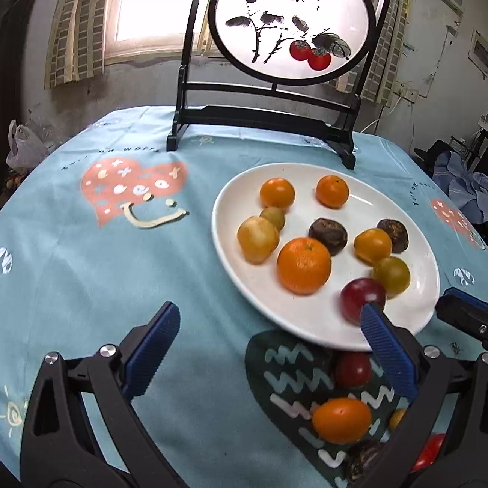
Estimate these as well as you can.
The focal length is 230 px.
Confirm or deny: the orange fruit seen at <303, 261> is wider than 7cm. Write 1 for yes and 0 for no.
0

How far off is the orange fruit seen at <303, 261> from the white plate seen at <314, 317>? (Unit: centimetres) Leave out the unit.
4.8

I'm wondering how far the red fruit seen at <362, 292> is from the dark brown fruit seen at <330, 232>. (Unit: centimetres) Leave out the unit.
7.9

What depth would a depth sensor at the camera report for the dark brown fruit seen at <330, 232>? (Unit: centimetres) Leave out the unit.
22.8

